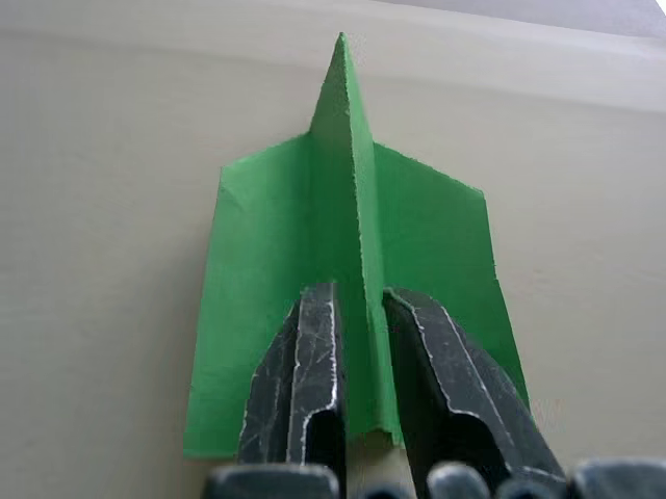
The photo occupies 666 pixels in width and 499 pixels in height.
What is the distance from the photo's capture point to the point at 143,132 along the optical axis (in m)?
0.138

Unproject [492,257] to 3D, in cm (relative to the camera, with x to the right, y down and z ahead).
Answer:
(5.1, 0.3, 13.0)

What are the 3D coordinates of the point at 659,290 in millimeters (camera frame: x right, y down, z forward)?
(121, 16, 148)

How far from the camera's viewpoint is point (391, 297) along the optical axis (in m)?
0.090

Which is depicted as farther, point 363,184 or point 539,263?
point 539,263

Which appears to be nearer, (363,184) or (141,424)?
(141,424)

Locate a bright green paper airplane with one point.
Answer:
(416, 230)

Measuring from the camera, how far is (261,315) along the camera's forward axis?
0.361 ft

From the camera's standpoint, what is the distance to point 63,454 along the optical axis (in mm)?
96

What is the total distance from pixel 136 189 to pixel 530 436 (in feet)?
0.408

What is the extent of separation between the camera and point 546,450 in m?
0.054

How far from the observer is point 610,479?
0.141ft

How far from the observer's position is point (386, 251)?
0.422ft

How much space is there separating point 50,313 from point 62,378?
0.019 m

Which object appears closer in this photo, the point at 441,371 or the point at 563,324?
the point at 441,371

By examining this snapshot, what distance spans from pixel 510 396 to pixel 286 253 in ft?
0.239

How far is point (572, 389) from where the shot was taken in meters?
0.124

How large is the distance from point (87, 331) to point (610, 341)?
162 mm
